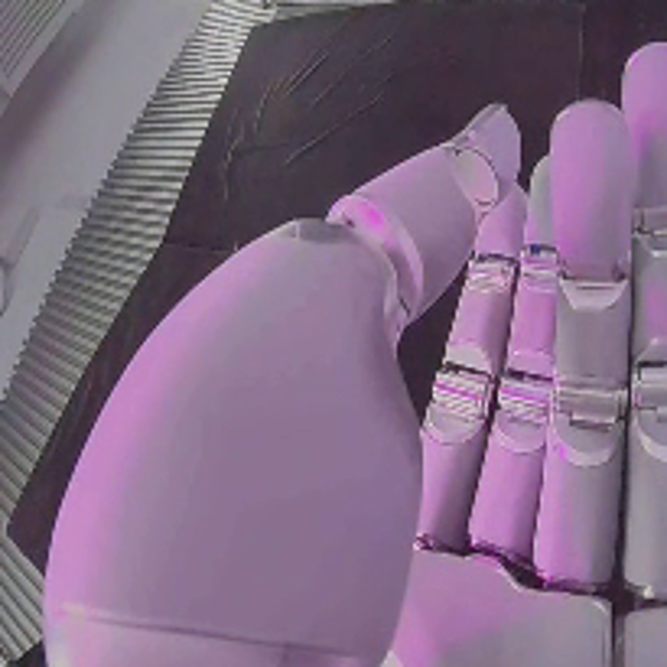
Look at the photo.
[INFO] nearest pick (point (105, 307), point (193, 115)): Point (105, 307)
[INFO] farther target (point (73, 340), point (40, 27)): Point (40, 27)
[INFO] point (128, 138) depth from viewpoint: 4.6 feet
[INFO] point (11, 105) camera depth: 4.9 feet
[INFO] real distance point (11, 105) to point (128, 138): 2.2 feet
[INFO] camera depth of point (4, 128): 4.9 feet
